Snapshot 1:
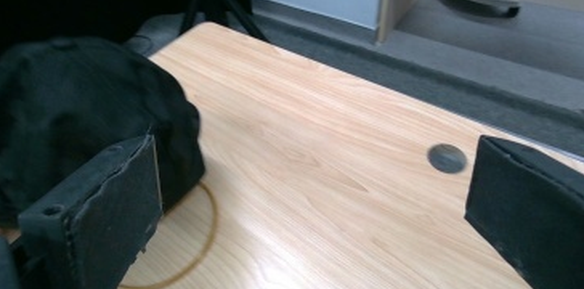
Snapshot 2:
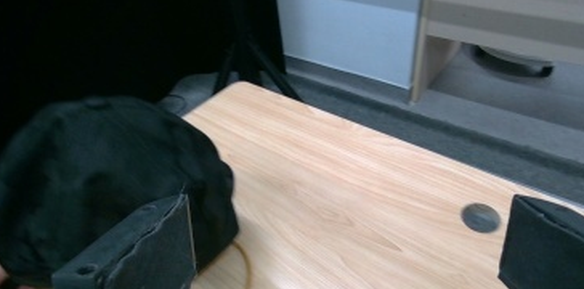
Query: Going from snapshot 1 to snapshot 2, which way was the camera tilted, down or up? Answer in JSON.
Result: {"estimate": "up"}
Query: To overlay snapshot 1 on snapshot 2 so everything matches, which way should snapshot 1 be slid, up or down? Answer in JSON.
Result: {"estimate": "down"}
